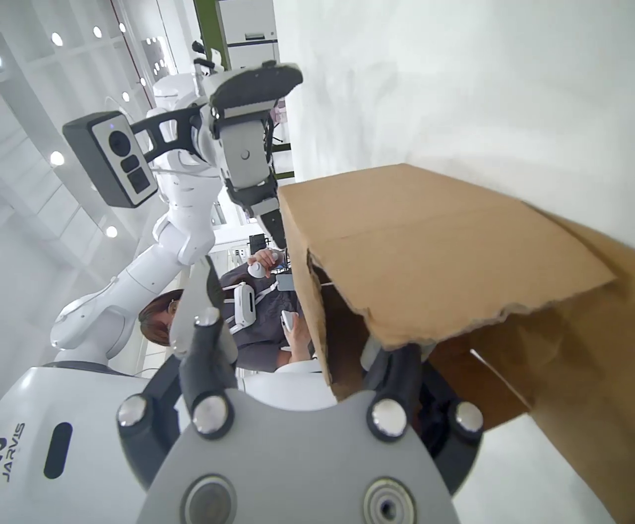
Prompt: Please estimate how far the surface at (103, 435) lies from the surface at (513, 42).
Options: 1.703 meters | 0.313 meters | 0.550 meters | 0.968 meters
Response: 0.550 meters

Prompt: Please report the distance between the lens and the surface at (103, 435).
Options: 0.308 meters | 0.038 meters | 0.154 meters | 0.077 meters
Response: 0.308 meters

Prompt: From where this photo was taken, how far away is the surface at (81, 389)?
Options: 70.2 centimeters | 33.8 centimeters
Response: 33.8 centimeters

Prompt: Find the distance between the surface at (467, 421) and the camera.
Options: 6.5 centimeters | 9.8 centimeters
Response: 6.5 centimeters

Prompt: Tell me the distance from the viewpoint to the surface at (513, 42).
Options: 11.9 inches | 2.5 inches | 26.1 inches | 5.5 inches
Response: 2.5 inches

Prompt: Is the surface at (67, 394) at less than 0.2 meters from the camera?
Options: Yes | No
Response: No

